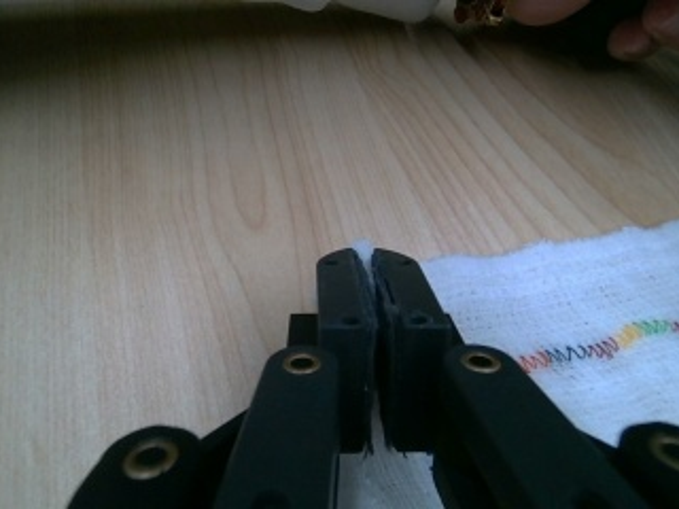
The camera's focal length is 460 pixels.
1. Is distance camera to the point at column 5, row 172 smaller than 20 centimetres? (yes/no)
Yes
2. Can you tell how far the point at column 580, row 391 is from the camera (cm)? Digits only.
11.5
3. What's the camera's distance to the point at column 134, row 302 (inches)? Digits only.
4.4
